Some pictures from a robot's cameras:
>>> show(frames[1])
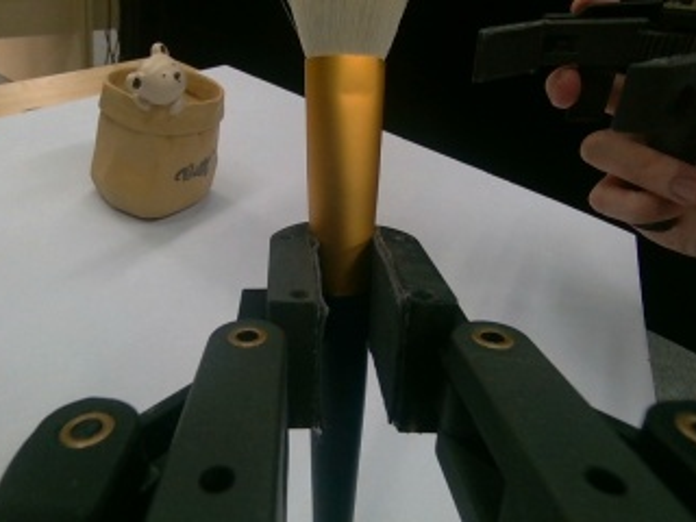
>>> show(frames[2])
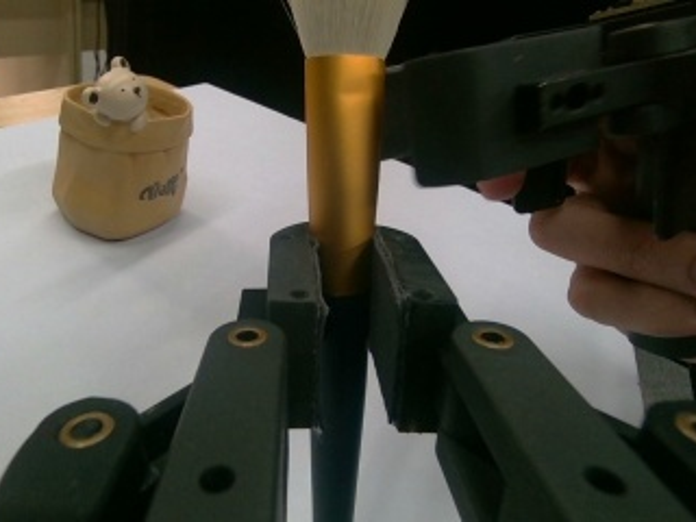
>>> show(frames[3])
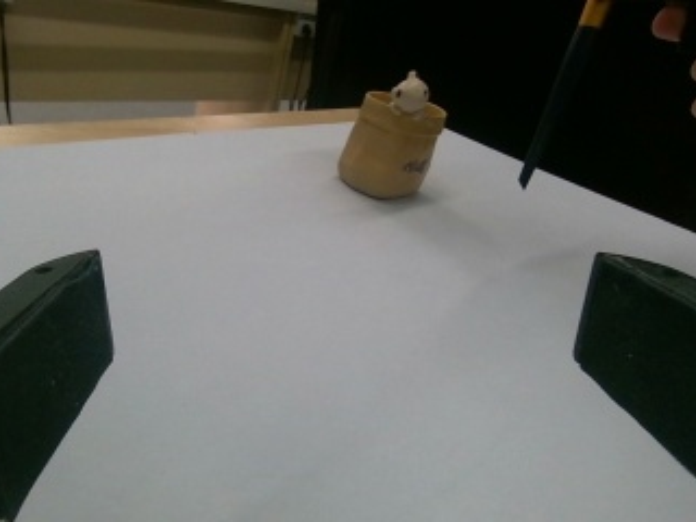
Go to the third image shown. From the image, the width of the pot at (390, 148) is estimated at 0.075 metres.
